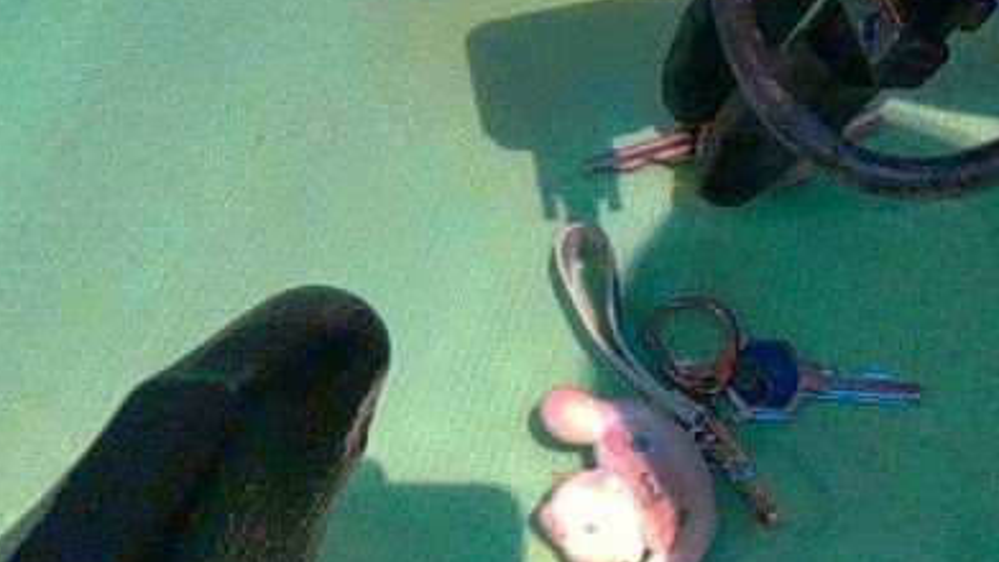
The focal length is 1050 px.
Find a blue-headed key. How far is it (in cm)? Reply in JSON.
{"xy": [770, 384], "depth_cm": 24.1}
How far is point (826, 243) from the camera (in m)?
0.261
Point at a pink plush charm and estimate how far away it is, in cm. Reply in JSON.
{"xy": [609, 509], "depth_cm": 22.1}
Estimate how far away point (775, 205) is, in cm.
26.7
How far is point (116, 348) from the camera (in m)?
0.260
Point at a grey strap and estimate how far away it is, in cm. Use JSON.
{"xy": [586, 284], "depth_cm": 25.7}
